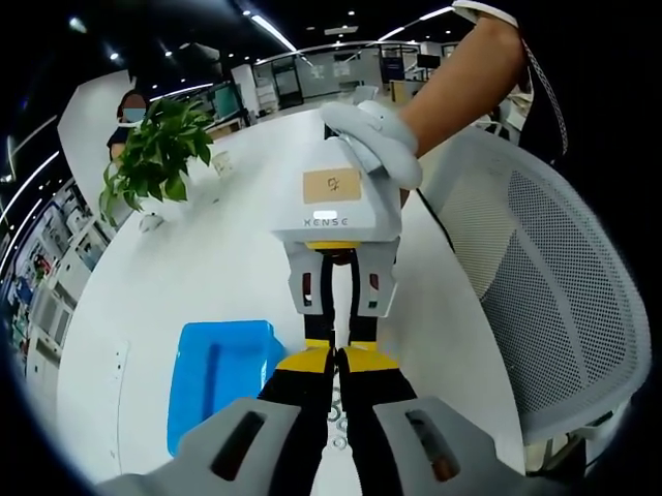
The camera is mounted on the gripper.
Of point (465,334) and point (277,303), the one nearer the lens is point (465,334).
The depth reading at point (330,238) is 3.8 inches.
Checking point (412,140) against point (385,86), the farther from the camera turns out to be point (385,86).
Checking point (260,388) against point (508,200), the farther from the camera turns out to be point (508,200).
